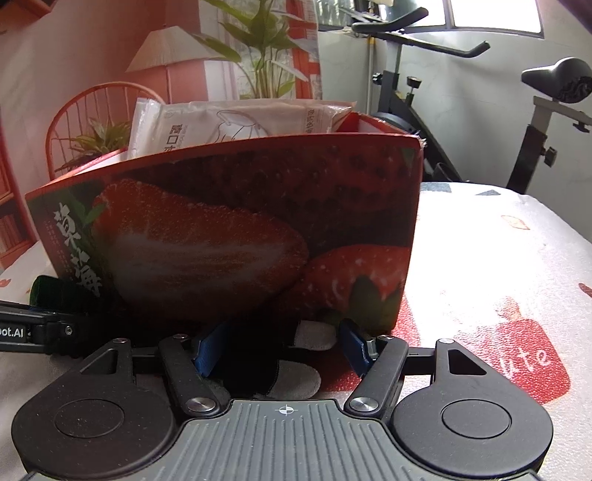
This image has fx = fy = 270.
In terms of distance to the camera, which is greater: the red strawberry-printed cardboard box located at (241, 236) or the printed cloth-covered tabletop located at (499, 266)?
The printed cloth-covered tabletop.
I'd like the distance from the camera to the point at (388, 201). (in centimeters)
Approx. 12.7 cm.
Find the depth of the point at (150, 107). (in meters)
Approx. 0.303 m.
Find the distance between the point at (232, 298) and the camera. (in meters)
Approx. 0.174 m.
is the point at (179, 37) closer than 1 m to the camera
Yes.
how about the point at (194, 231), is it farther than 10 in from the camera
No.
